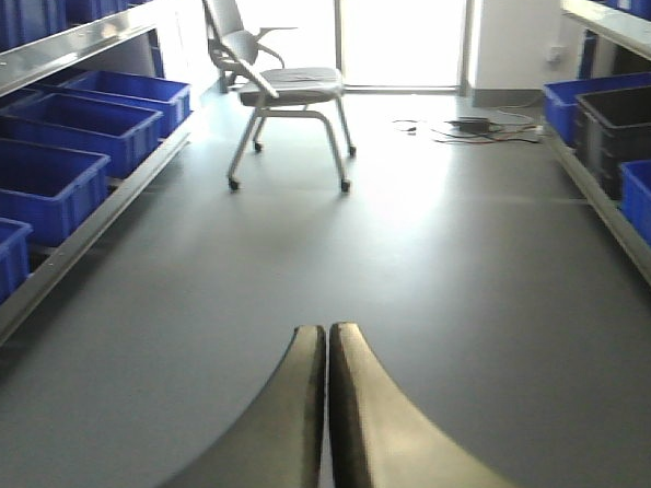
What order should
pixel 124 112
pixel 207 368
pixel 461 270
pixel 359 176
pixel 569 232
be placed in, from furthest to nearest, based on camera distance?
pixel 359 176 > pixel 124 112 > pixel 569 232 > pixel 461 270 > pixel 207 368

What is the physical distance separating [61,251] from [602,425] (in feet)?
4.97

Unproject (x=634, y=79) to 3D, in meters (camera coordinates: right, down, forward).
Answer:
(1.259, -0.674, 2.218)

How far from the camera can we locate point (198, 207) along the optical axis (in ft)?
7.66

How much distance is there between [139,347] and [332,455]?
5.108 ft

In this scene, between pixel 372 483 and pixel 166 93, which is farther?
pixel 166 93

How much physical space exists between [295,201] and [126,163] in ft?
2.30

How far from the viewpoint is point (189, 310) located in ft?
5.60

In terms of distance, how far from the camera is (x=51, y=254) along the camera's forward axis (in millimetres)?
1581

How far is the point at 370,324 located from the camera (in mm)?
1615

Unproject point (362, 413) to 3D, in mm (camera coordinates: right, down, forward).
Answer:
(6, 25, 82)

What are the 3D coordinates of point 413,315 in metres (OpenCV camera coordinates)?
(0.265, 0.217, 1.646)

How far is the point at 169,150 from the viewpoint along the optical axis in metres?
2.43

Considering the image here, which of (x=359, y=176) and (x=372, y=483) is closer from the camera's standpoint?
(x=372, y=483)

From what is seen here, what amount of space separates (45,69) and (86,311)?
0.74 meters

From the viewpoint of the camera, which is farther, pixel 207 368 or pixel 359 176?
pixel 359 176

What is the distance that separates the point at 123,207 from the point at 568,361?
5.124 ft

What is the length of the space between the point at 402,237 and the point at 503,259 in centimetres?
37.1

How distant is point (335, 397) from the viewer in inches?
4.02

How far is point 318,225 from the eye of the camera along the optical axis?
215.1 centimetres

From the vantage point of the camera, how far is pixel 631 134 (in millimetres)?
1666

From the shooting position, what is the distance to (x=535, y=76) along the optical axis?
339.9cm

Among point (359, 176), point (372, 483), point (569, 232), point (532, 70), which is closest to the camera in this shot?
point (372, 483)
